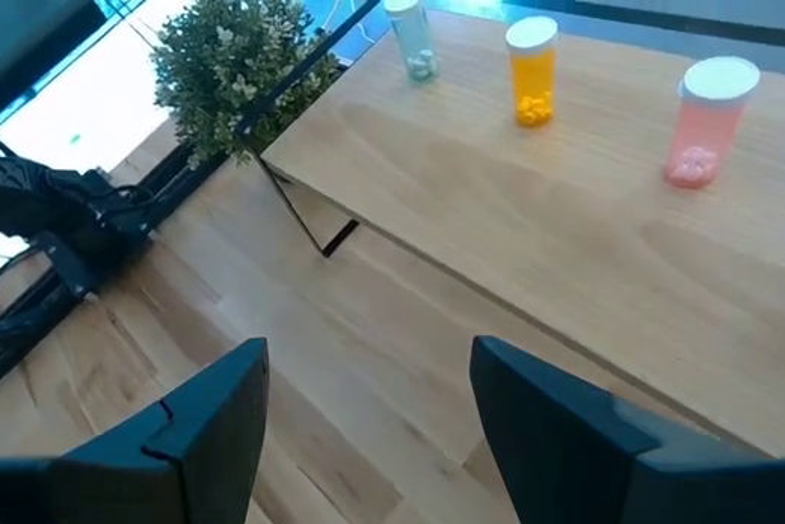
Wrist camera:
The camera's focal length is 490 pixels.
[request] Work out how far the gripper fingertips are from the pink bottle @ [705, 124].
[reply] 8.3 inches.
